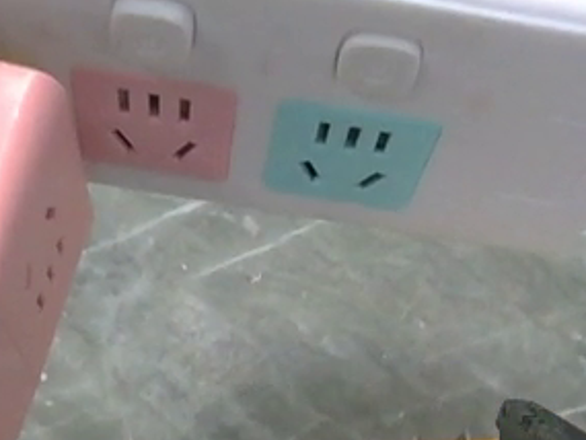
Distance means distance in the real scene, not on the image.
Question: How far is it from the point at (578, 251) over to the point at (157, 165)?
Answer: 18.8 cm

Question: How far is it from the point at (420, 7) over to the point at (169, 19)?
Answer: 4.4 cm

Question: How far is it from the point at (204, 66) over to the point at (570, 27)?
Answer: 6.6 cm

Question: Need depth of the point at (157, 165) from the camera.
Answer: 19.9 cm

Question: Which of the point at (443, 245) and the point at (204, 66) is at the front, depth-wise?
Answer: the point at (204, 66)

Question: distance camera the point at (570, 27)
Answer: 15.9 cm

